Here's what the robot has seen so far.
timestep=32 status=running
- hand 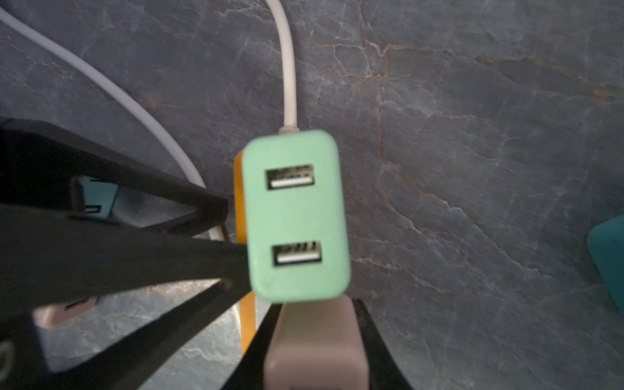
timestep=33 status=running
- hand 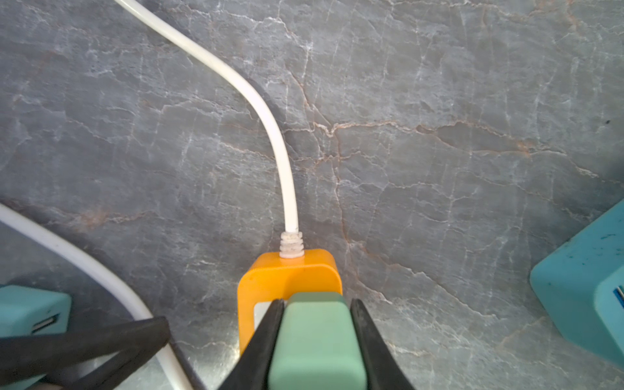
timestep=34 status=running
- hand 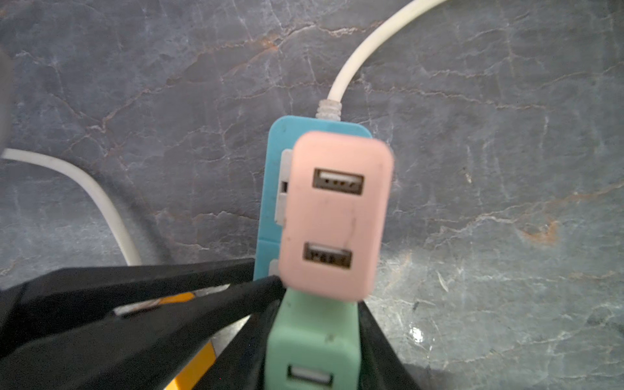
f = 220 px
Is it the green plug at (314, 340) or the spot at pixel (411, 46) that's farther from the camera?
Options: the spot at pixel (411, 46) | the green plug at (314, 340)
the spot at pixel (411, 46)
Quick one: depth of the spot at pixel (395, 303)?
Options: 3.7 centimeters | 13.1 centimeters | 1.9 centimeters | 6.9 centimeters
13.1 centimeters
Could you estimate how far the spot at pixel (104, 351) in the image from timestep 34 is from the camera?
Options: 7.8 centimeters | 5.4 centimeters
5.4 centimeters
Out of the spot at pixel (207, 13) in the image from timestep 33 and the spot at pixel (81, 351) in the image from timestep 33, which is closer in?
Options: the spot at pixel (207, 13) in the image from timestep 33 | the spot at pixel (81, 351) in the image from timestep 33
the spot at pixel (81, 351) in the image from timestep 33
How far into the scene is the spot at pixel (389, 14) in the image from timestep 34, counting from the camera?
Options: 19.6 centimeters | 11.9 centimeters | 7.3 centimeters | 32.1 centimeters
11.9 centimeters
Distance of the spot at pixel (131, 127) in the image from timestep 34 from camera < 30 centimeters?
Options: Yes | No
Yes
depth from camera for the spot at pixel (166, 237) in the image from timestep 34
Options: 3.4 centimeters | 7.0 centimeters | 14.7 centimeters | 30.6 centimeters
14.7 centimeters
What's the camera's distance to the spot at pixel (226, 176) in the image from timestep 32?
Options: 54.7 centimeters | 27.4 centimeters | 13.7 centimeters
13.7 centimeters
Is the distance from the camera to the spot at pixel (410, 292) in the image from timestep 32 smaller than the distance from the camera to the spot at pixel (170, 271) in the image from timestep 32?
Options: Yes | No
No
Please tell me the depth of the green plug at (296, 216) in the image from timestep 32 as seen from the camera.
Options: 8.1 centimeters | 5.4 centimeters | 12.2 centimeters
5.4 centimeters
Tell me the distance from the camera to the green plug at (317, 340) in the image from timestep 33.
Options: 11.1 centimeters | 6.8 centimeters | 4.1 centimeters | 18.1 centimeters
6.8 centimeters
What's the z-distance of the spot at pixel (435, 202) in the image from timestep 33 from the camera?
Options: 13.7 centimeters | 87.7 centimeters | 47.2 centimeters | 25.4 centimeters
13.7 centimeters
